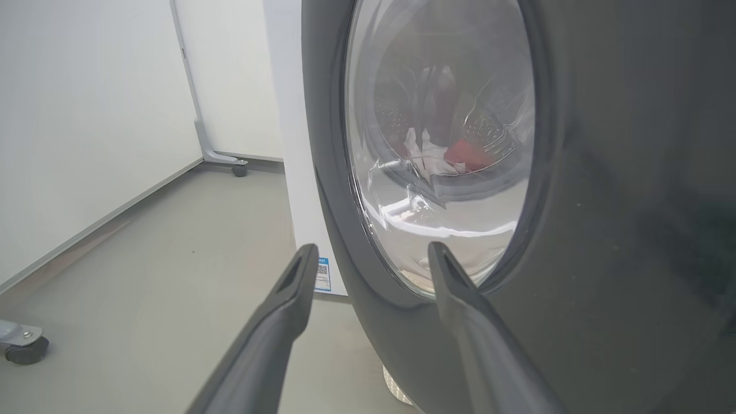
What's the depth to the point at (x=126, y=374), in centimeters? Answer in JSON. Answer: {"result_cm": 40.2}
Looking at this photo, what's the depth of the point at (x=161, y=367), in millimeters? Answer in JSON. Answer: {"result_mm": 423}
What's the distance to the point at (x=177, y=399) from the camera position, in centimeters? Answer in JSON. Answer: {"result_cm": 39.5}
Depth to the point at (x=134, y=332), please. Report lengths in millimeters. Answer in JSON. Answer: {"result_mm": 451}
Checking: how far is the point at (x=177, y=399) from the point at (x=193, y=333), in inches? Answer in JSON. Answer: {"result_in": 4.2}
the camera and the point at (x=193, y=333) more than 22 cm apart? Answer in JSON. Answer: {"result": true}
